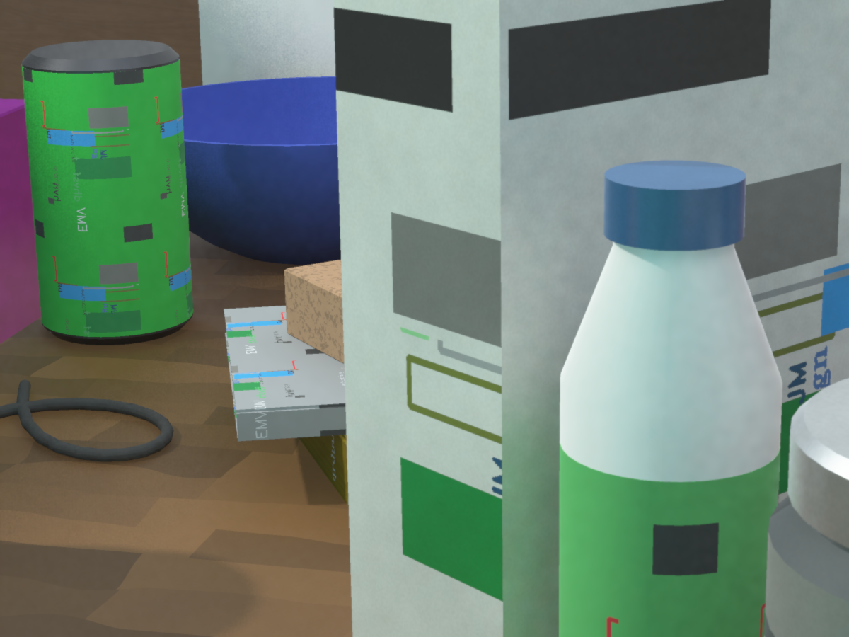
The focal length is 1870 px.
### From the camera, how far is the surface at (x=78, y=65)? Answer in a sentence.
I'd say 0.762 metres.

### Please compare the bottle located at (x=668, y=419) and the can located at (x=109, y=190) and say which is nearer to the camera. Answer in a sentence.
The bottle is nearer the lens.

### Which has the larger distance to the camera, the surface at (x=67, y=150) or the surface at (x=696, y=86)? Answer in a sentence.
It's the surface at (x=67, y=150).

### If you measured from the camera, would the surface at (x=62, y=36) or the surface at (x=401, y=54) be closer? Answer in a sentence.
The surface at (x=401, y=54) sits closer.

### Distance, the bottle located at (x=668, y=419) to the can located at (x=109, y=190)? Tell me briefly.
Just about 0.432 metres.

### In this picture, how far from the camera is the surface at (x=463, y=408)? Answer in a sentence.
Its depth is about 0.444 metres.

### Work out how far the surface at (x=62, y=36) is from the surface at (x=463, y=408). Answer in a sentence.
They're about 4.154 metres apart.

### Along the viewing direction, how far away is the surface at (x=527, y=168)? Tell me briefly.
Estimated at 0.422 metres.

